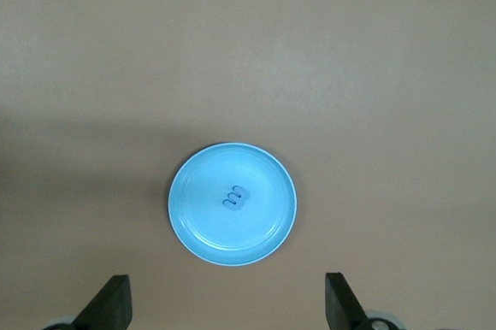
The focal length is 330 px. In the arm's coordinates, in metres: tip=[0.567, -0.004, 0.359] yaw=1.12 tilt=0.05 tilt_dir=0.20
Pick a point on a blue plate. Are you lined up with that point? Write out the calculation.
Blue plate: pixel (233, 195)
Where the gripper would land: (234, 160)
Offset right in the image ≈ -0.003 m
Offset up in the image ≈ -0.055 m
Image right, in the arm's axes = (cos(yaw), sin(yaw)) = (cos(1.12), sin(1.12)) = (0.436, 0.900)
Image up, in the arm's axes = (-sin(yaw), cos(yaw)) = (-0.900, 0.436)
Move = offset right * image right + offset up * image up = -0.003 * (0.436, 0.900) + (-0.055) * (-0.900, 0.436) = (0.048, -0.027) m
New position = tip + move = (0.567, -0.004) + (0.048, -0.027) = (0.615, -0.031) m
Distance to move = sqrt(0.048^2 + (-0.027)^2) = 0.055 m
Lined up (within 0.02 m)? 0.055 >= 0.02, so no
